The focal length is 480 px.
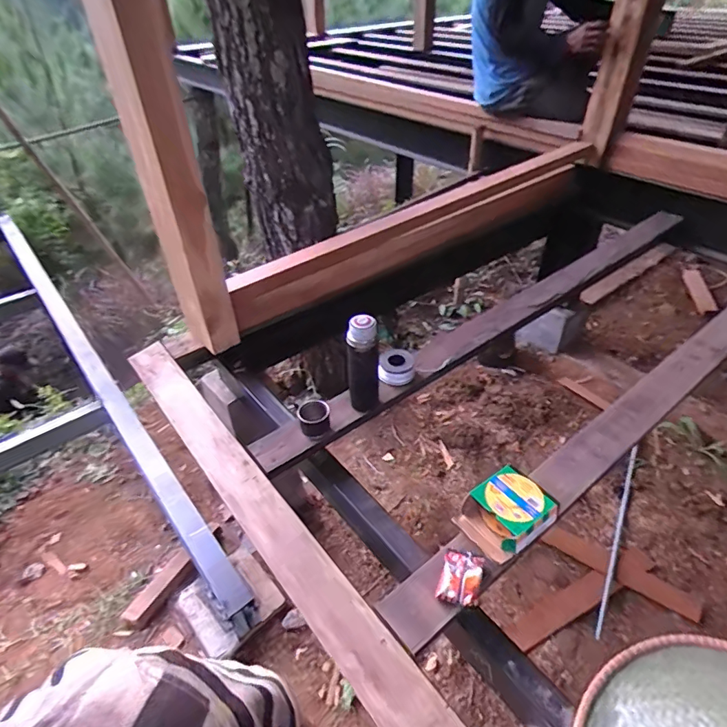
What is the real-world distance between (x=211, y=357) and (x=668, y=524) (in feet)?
5.22

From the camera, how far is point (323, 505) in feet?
5.86

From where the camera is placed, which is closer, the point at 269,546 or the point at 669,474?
the point at 269,546

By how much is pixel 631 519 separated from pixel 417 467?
30.07 inches

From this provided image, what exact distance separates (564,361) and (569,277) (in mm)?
971

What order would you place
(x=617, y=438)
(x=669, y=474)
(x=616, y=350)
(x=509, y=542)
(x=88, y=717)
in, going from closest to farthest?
1. (x=88, y=717)
2. (x=509, y=542)
3. (x=617, y=438)
4. (x=669, y=474)
5. (x=616, y=350)

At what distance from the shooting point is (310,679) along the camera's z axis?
1.30 metres

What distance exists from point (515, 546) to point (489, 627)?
13.5 cm

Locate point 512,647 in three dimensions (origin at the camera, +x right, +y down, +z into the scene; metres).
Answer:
(0.237, 0.452, 0.763)

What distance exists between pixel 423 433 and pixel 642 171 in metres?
1.38

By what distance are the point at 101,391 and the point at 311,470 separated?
1.45 m

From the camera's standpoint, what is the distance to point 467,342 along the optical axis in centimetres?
128.6

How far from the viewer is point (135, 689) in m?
0.18

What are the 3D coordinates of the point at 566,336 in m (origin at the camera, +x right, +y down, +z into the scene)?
(0.995, -0.130, 2.351)

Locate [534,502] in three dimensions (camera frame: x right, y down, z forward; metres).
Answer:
(0.297, 0.242, 0.832)

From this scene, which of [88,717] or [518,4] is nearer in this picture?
[88,717]

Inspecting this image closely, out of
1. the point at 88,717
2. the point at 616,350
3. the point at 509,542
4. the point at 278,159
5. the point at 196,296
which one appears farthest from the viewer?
the point at 616,350

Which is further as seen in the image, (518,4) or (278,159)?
(518,4)

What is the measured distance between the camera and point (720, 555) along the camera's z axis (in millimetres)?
1550

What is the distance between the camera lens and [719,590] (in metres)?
1.46

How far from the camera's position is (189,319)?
1198 millimetres

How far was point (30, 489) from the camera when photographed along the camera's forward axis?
2054 mm

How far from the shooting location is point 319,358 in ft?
7.17
